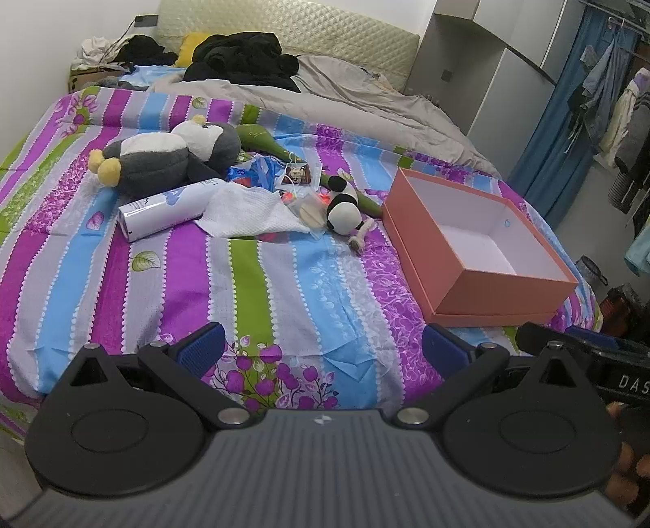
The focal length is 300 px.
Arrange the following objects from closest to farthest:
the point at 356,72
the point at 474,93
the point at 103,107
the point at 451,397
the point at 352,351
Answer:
1. the point at 451,397
2. the point at 352,351
3. the point at 103,107
4. the point at 356,72
5. the point at 474,93

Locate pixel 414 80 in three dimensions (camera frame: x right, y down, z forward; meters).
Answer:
(0.703, -1.369, 2.037)

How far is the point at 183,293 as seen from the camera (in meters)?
0.37

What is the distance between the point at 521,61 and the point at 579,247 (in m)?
1.55

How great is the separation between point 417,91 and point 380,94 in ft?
4.11

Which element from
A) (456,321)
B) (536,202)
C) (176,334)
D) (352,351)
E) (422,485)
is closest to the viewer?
(422,485)

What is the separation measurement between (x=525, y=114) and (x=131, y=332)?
277.3cm

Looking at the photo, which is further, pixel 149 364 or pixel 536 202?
pixel 536 202

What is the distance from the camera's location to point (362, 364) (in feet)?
1.25

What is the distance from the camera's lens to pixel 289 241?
1.695ft

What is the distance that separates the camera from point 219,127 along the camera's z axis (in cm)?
56.9

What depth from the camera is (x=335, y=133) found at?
0.85m

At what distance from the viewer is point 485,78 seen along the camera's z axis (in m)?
1.74

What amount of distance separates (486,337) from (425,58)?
227.5 centimetres

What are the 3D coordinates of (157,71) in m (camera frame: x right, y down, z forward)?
(-0.869, -0.947, 1.188)

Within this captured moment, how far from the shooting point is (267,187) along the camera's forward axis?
1.717 feet

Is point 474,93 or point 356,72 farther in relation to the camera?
point 474,93

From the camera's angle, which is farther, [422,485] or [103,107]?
[103,107]

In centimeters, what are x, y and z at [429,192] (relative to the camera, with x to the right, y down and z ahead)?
(23.4, -13.9, 64.3)

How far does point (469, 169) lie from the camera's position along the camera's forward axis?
1058 mm

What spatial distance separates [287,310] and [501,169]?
8.646 ft

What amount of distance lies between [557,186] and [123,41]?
332.7cm

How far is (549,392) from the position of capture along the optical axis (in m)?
0.06
